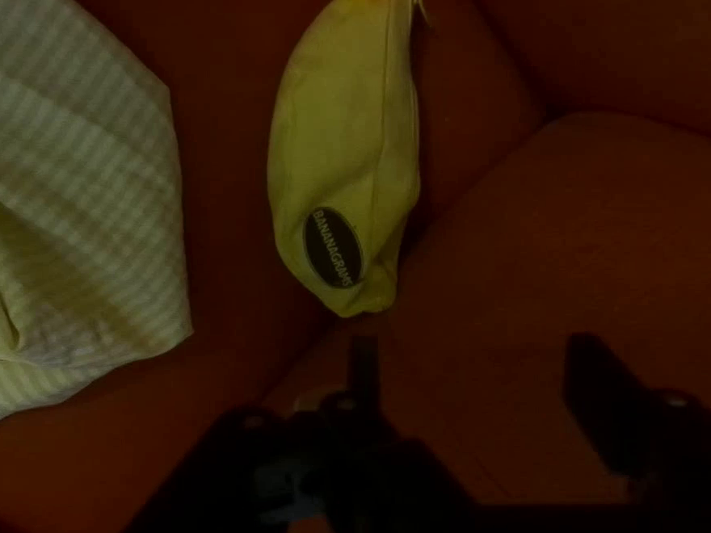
(1) Hey, how wide's the dark label near (x=330, y=241) (m)?
Solution: ~0.030 meters
(2) From end to end, how long is the dark label near (x=330, y=241) (m)?
Solution: ~0.050 meters
(3) Compare the depth of the dark label near (x=330, y=241) and the yellow-striped cloth towel near (x=18, y=261); which is closer to the camera?
Solution: The yellow-striped cloth towel
